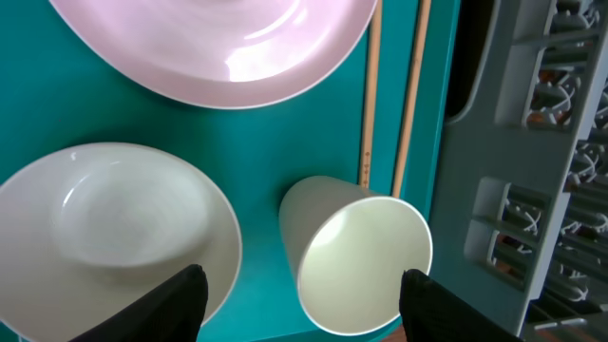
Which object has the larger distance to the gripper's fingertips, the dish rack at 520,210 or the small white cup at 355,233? the dish rack
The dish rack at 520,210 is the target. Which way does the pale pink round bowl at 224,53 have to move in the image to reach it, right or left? right
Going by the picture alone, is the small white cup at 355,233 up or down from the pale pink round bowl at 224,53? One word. down
